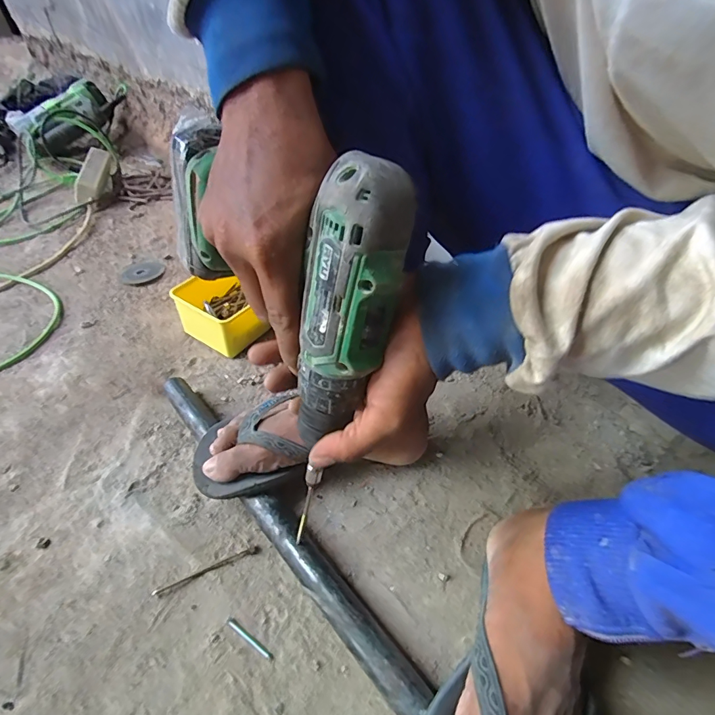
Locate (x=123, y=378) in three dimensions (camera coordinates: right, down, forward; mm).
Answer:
(-318, 28, 575)

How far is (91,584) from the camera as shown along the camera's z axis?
40.0 cm

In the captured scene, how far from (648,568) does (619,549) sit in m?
0.026

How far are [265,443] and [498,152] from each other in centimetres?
32.4

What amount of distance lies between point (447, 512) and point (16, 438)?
20.31 inches

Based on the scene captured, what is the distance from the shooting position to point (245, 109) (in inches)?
9.41

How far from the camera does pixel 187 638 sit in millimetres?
367

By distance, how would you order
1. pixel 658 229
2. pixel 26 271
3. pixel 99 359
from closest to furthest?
pixel 658 229
pixel 99 359
pixel 26 271

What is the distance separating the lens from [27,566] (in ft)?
1.360

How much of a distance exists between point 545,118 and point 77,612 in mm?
568

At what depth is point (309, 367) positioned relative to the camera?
255 mm

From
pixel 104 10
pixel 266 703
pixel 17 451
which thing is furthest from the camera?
pixel 104 10

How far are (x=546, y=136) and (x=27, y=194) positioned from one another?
1102 millimetres

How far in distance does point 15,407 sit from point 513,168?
0.634 m

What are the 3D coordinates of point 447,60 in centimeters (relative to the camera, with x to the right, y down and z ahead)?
(6.3, -20.8, 29.7)

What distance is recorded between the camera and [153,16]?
0.814 meters

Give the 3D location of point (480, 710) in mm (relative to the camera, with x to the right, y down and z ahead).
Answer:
(78, 225, 269)

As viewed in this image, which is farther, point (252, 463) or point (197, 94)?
point (197, 94)

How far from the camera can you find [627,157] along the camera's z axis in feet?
0.781

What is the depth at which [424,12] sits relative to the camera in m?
0.286

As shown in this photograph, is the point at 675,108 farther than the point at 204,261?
No

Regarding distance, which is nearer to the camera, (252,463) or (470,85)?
(470,85)

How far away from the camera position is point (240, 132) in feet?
0.792
